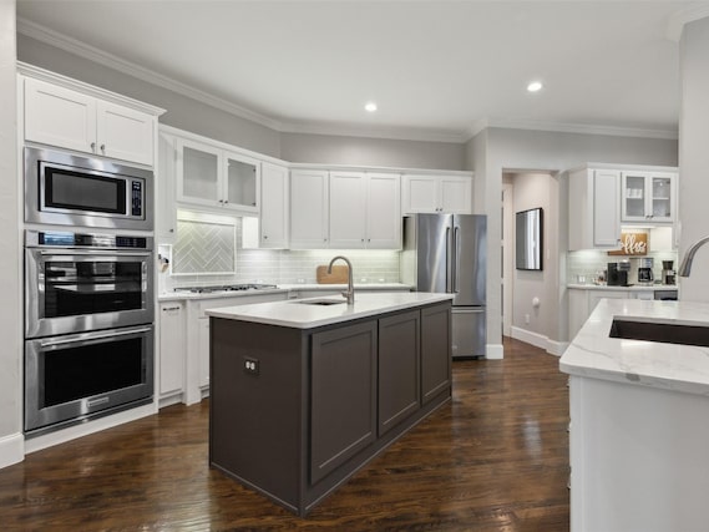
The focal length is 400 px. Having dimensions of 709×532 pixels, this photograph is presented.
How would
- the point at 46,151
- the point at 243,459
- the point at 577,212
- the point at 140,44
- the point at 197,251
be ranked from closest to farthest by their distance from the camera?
the point at 243,459 → the point at 46,151 → the point at 140,44 → the point at 197,251 → the point at 577,212

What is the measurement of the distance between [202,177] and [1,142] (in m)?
1.62

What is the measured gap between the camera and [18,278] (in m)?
2.51

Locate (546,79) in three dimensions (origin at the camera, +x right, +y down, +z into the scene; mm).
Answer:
(1835, -1785, 3758)

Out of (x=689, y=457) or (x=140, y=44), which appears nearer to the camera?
(x=689, y=457)

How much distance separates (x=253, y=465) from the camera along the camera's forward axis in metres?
2.13

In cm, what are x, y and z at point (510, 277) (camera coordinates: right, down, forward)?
(257, 18, 650)

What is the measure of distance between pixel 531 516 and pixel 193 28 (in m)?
3.77

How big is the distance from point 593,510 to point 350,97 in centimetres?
412

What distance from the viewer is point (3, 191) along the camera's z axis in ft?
7.99

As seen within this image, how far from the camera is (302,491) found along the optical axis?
1914 millimetres

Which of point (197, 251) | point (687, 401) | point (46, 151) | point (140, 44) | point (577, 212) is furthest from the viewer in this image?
point (577, 212)

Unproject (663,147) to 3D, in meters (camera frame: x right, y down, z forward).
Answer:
(4.21, -1.61, 5.29)

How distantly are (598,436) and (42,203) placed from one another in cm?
318

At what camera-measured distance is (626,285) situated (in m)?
4.76

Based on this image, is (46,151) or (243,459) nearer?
(243,459)

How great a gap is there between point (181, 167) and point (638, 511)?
3846mm

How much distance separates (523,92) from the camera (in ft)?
13.4

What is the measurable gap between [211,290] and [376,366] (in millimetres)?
2115

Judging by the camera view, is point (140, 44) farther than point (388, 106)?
No

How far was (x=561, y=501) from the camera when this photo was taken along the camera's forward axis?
197cm

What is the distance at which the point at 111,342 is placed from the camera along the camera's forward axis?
299 centimetres

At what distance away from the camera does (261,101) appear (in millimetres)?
4430
